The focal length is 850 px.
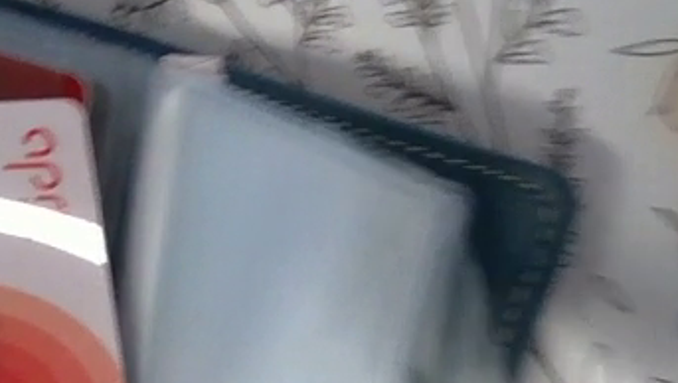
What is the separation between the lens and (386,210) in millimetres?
117

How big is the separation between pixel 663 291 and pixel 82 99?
93 mm

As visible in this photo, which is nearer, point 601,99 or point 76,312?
point 601,99

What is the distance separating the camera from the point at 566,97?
0.389 ft

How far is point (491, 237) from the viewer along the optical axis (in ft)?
0.404

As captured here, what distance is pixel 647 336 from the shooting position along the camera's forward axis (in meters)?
0.116

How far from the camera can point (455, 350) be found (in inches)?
4.83

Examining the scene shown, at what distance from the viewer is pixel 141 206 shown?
14.3cm

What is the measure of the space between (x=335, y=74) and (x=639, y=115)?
4.5cm

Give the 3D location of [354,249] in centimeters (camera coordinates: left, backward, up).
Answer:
(-0.2, -12.0, -0.8)

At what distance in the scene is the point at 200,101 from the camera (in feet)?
0.454

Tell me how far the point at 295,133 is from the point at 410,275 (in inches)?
1.07

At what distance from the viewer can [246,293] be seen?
0.132m

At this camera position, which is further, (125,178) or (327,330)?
(125,178)

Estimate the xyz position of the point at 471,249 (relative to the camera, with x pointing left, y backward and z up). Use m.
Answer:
(-0.019, -0.123, -0.009)

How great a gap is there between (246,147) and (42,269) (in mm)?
44

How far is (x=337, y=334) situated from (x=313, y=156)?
0.026 meters

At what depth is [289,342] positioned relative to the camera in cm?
12.8

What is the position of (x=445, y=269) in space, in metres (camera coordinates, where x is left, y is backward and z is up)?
(-0.014, -0.117, -0.011)

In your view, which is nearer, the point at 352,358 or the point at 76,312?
the point at 352,358
